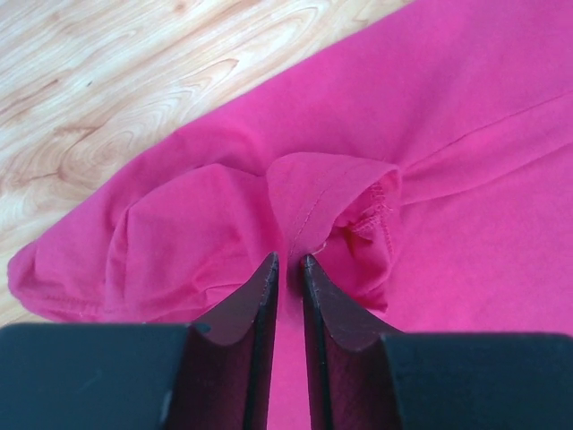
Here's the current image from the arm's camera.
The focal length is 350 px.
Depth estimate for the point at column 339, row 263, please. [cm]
22.0cm
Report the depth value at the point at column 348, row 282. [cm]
22.1cm
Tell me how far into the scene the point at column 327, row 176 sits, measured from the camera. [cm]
19.8cm
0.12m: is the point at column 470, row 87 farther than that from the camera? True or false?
true
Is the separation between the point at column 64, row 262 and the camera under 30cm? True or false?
true
